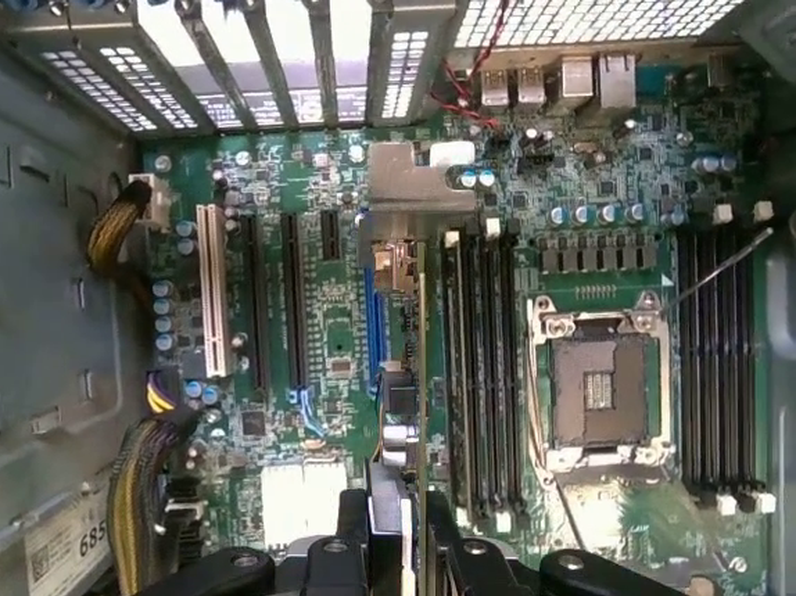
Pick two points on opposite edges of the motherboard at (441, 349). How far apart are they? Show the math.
Physical span ≈ 32.1 cm
Edges: (153, 356), (764, 342)
Apparent span = √((764 − 153)² + (356 − 342)²) = 611 px
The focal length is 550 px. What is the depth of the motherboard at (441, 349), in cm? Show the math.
Depth = focal length × physical span / apparent span = 550 × 32.1 / 611 = 28.9 cm
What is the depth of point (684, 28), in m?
0.23
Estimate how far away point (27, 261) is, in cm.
19.1
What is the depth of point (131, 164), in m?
0.28
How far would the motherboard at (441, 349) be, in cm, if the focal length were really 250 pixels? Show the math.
Depth = focal length × physical span / apparent span = 250 × 32.1 / 611 = 13.1 cm
